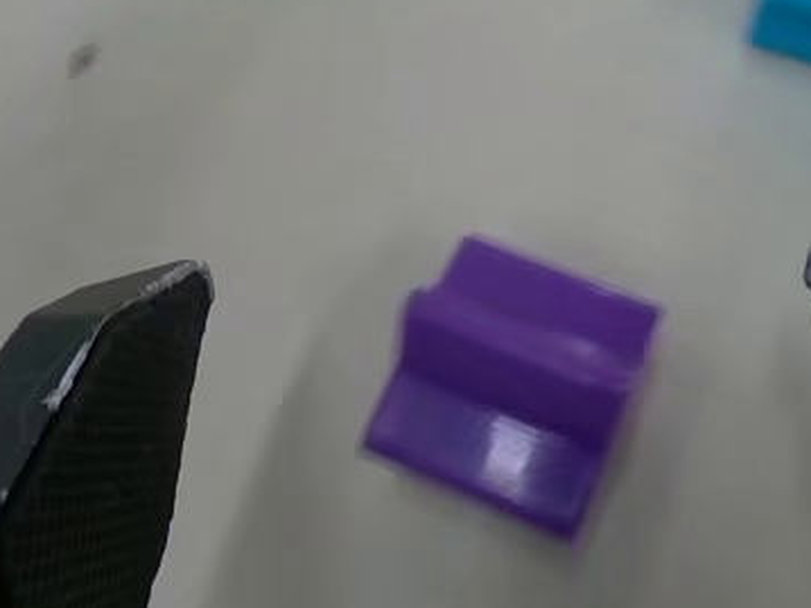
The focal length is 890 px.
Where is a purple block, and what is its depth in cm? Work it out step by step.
Location: (525, 358)
Edge pixels: (463, 488), (553, 268)
Size in the image = √((553 - 463)² + (488 - 268)²) = 238 px
Real size ≈ 3.1 cm
Distance = focal length · real size / size in the image = 890 · 3.1 / 238 = 11.6 cm
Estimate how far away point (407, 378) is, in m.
0.12
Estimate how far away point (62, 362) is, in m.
0.07
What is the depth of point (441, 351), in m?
0.12
